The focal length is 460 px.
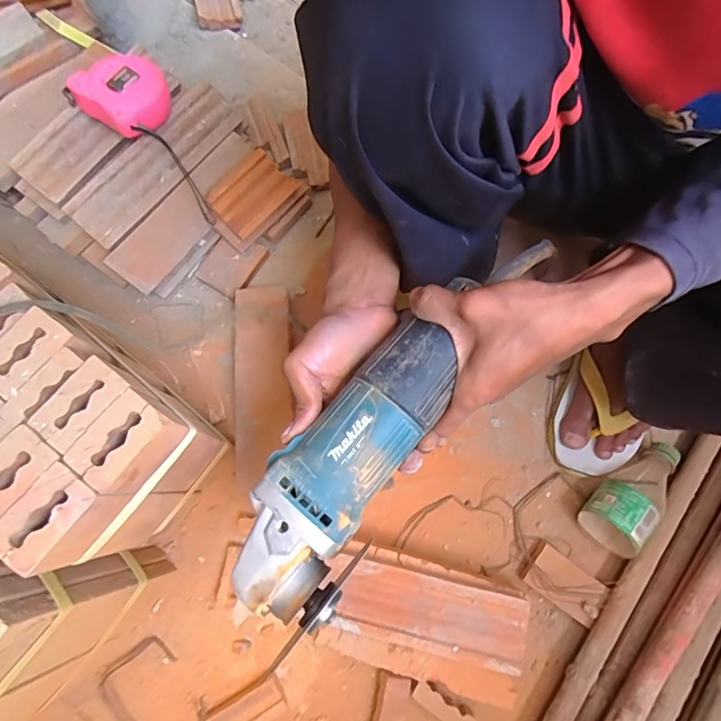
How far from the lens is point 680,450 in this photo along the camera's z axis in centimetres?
50.6

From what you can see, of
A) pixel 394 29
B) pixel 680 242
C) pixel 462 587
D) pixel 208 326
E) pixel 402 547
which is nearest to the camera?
pixel 394 29

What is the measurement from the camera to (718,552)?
42.5 centimetres

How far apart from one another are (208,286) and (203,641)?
0.40 m

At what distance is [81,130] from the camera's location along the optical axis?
52.8 centimetres

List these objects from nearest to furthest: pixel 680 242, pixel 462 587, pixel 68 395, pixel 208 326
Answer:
1. pixel 680 242
2. pixel 68 395
3. pixel 462 587
4. pixel 208 326

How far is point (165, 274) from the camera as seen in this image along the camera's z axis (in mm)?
550

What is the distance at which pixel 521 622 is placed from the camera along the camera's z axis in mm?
420

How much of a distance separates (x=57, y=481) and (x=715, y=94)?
1.432 feet

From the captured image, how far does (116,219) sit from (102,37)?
29.5 cm

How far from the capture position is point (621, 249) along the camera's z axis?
0.928 feet

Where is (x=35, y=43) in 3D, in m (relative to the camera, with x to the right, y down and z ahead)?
(-0.392, -0.382, 0.556)

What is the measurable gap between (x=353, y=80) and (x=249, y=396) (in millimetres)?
370

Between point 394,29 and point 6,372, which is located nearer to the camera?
point 394,29

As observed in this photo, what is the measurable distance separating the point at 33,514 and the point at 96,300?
0.35 m

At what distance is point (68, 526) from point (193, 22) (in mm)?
725

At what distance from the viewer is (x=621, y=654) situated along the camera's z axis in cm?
43.6

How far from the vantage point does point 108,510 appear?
0.32 metres

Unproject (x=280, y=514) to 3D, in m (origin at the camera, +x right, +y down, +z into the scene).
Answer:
(-0.046, 0.088, 0.265)

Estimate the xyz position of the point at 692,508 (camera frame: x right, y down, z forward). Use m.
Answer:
(0.341, 0.152, 0.473)

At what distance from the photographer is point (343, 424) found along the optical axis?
0.28 m

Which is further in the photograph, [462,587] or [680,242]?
[462,587]

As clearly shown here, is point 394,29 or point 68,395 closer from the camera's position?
point 394,29
